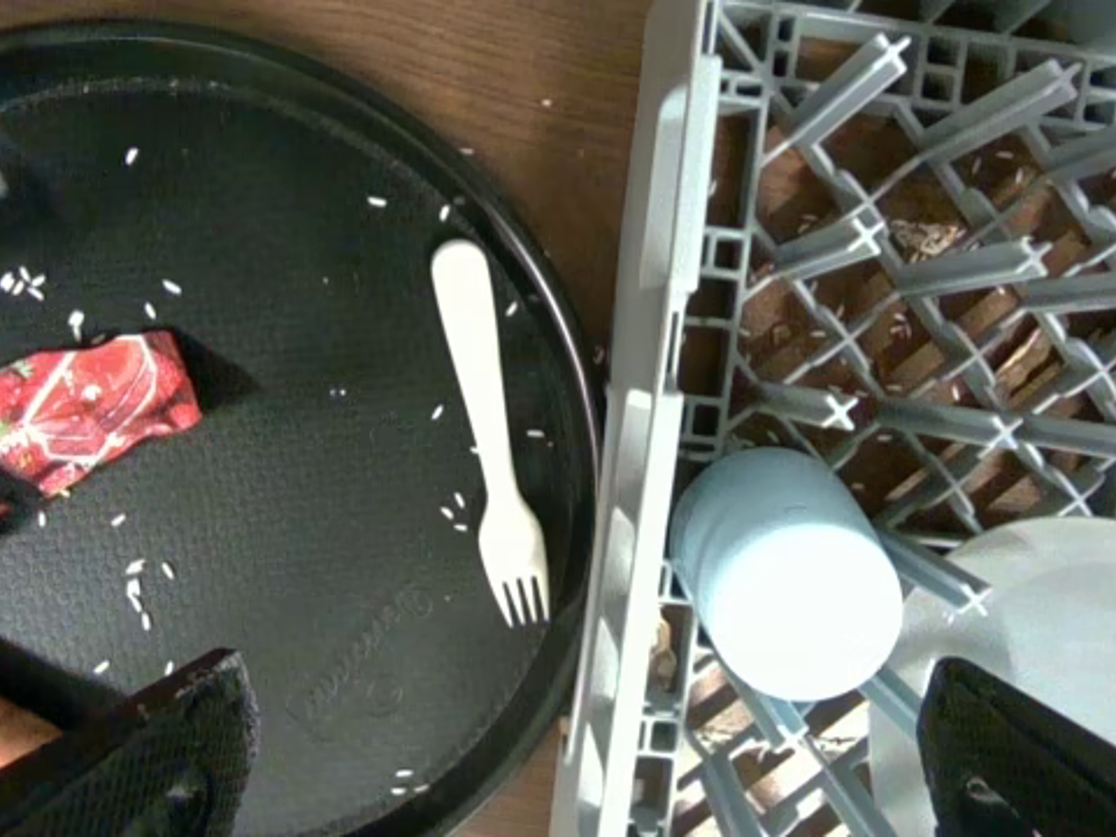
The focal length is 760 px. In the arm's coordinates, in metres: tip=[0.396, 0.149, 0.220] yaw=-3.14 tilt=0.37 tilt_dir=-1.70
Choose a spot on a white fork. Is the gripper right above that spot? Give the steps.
White fork: at (514, 554)
Where the gripper would land: (553, 467)
Error right in the image ~ -0.015 m
Error up in the image ~ -0.036 m
Image right, in the arm's axes = (cos(yaw), sin(yaw)) = (cos(-3.14), sin(-3.14)) = (-1.000, -0.002)
Image up, in the arm's axes = (-sin(yaw), cos(yaw)) = (0.002, -1.000)
Move = error right * image right + error up * image up = -0.015 * (-1.000, -0.002) + (-0.036) * (0.002, -1.000) = (0.015, 0.036) m
New position = tip + move = (0.396, 0.149) + (0.015, 0.036) = (0.411, 0.185) m
Length of the move = sqrt(0.015**2 + 0.036**2) = 0.039 m
Lined up (within 0.02 m)? 0.039 >= 0.02, so no
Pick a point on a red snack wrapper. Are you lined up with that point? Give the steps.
Red snack wrapper: at (59, 410)
Where the gripper would land: (553, 467)
Error right in the image ~ -0.197 m
Error up in the image ~ 0.023 m
Image right, in the arm's axes = (cos(yaw), sin(yaw)) = (cos(-3.14), sin(-3.14)) = (-1.000, -0.002)
Image up, in the arm's axes = (-sin(yaw), cos(yaw)) = (0.002, -1.000)
Move = error right * image right + error up * image up = -0.197 * (-1.000, -0.002) + 0.023 * (0.002, -1.000) = (0.197, -0.023) m
New position = tip + move = (0.396, 0.149) + (0.197, -0.023) = (0.593, 0.126) m
Length of the move = sqrt(0.197**2 + (-0.023)**2) = 0.198 m
Lined up (within 0.02 m)? 0.198 >= 0.02, so no
